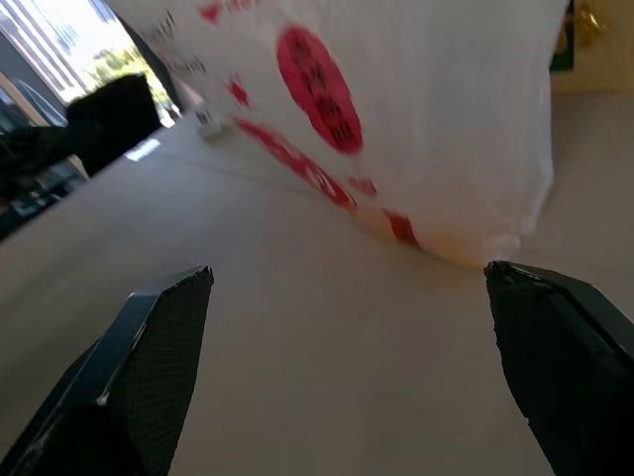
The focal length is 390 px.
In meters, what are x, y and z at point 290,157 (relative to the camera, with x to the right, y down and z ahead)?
(-0.014, -0.052, 0.256)

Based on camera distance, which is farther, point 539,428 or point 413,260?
point 413,260

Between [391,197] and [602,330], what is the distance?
163 millimetres

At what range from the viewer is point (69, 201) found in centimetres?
75.8

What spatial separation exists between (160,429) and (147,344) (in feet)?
0.052

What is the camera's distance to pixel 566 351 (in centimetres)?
6.8

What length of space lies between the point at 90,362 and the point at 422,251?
239 millimetres

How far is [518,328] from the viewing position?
8.4 centimetres

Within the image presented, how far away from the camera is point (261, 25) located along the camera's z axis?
16.6 cm

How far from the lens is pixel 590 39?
0.281 metres

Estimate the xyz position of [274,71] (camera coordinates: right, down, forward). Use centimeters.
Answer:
(-1.7, -7.8, 18.4)

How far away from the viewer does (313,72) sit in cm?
17.0

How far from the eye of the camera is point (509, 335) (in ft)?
0.289

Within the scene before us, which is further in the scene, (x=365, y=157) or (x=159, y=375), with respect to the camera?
(x=365, y=157)

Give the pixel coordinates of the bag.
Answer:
(396, 119)

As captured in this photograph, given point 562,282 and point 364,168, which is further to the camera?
point 364,168

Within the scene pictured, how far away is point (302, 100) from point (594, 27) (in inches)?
9.38

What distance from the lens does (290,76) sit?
180 millimetres
